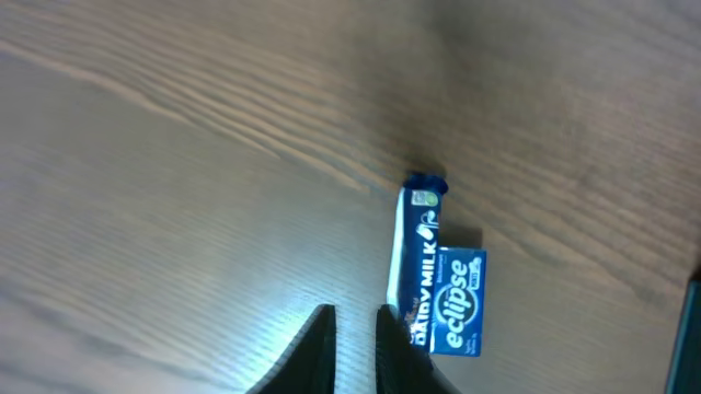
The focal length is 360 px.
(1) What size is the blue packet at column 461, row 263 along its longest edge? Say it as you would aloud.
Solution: Eight centimetres.
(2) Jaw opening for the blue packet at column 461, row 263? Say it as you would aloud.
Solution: Four centimetres.
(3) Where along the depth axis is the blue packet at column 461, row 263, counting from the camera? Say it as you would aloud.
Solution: Twenty-five centimetres.
